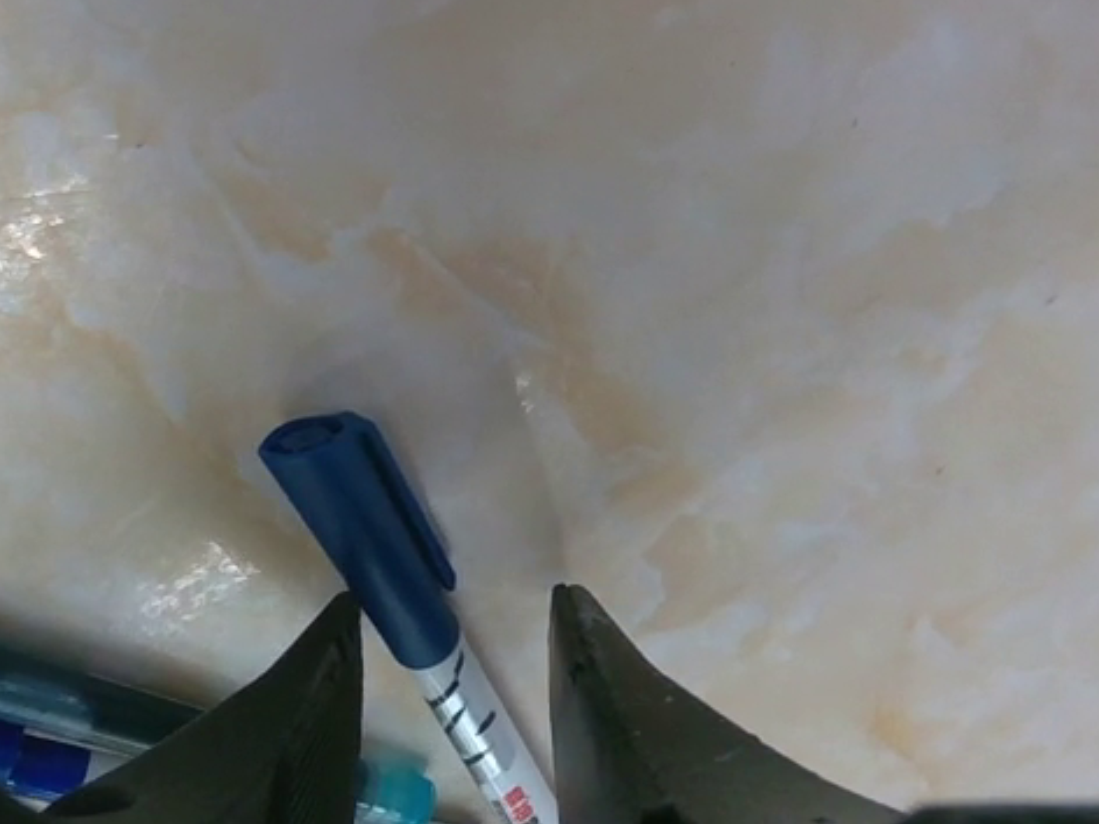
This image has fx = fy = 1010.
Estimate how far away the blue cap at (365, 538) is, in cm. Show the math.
Physical size ≈ 1.4 cm
Opposite edges: (333, 561), (418, 504)
Size in pixels = √((418 - 333)² + (561 - 504)²) = 102 px
Depth = focal length × physical size / size in pixels = 1010 × 1.4 / 102 = 13.9 cm
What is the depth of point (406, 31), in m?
0.112
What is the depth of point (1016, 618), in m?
0.177
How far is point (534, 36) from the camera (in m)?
0.114
